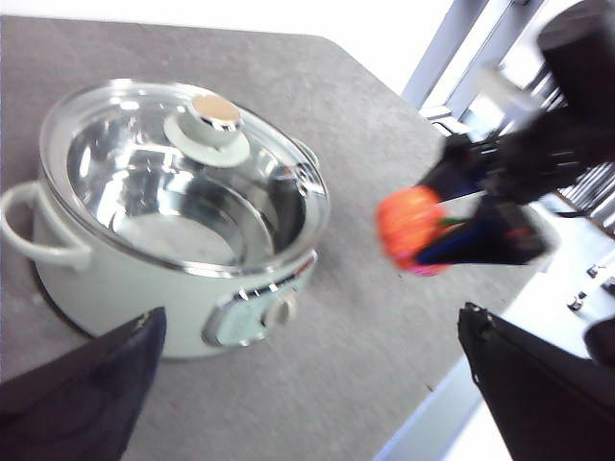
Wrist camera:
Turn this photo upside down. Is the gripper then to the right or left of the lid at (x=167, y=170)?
Left.

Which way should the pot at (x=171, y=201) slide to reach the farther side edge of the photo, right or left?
Right.

